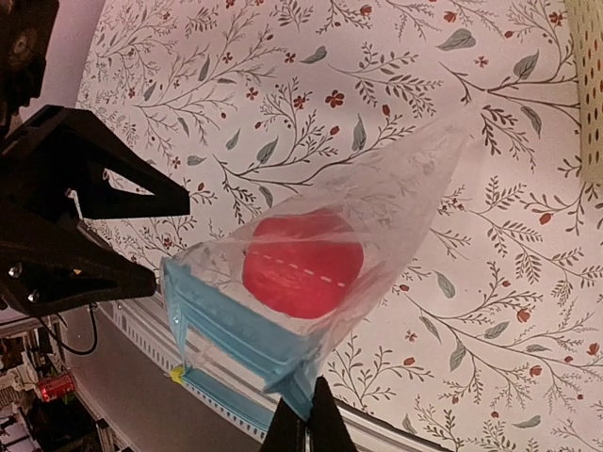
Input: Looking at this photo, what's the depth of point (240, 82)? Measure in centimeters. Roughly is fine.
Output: 32 cm.
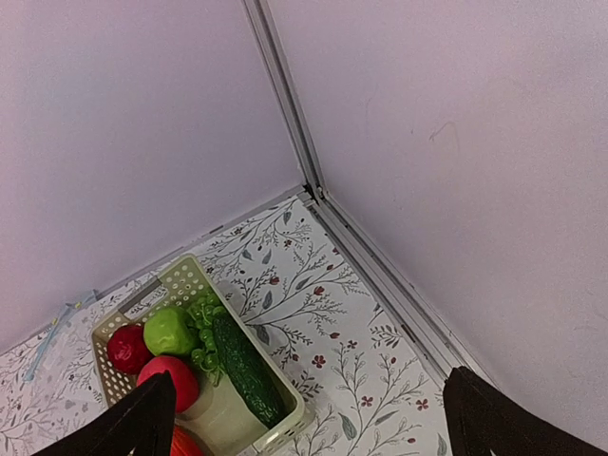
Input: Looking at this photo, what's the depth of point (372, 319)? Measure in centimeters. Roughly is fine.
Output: 40 cm.
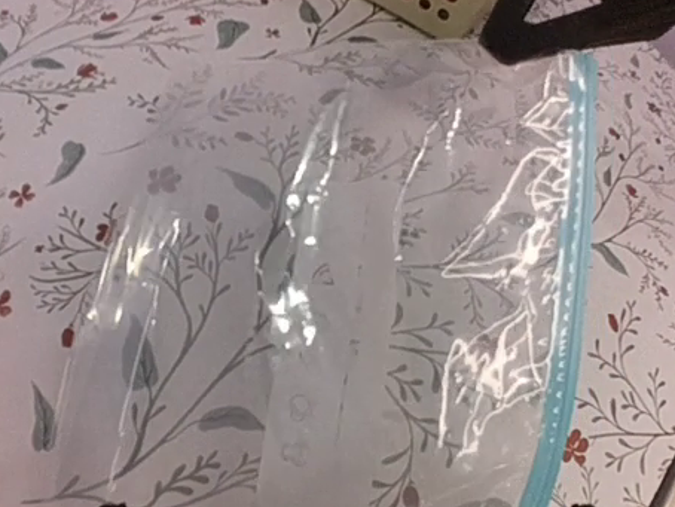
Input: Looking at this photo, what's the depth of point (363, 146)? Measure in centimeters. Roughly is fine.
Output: 26 cm.
